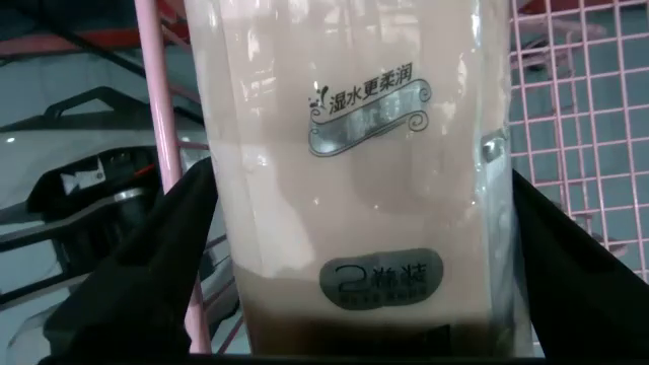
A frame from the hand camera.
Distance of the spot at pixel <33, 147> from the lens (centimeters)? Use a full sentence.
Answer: The distance from the camera to the spot at pixel <33, 147> is 62.9 cm.
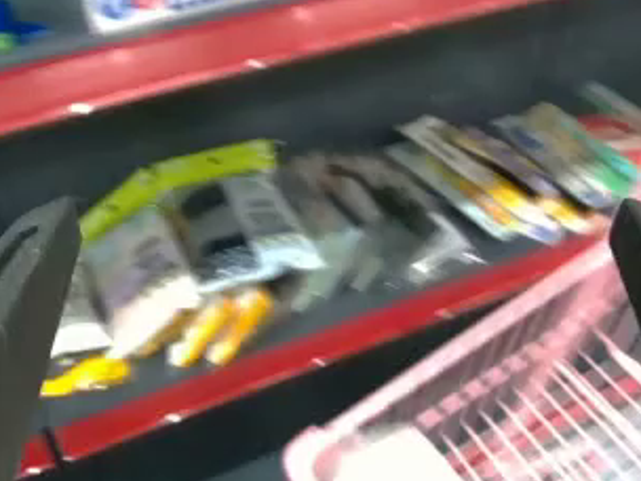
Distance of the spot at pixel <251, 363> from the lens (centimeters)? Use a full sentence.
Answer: The distance from the camera to the spot at pixel <251, 363> is 81.1 cm.
